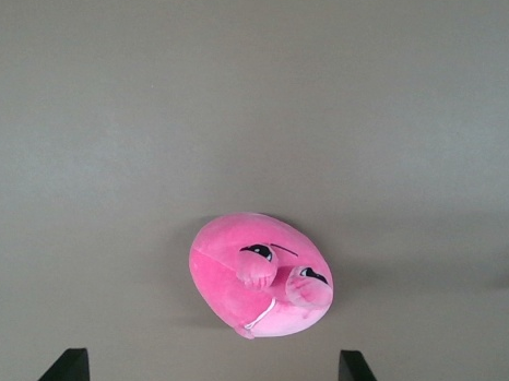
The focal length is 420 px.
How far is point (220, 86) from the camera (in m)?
0.600
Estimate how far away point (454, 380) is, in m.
0.633
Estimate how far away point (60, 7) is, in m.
0.589
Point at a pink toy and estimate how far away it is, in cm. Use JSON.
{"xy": [262, 276], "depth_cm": 42.6}
